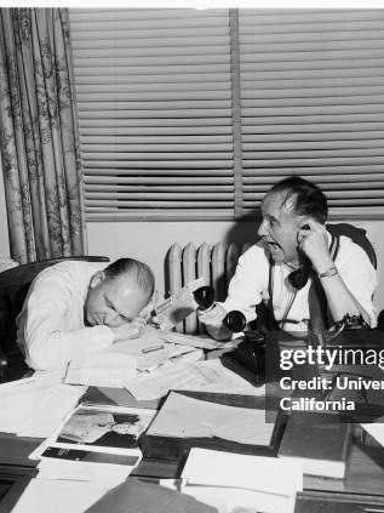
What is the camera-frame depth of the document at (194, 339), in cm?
218.9
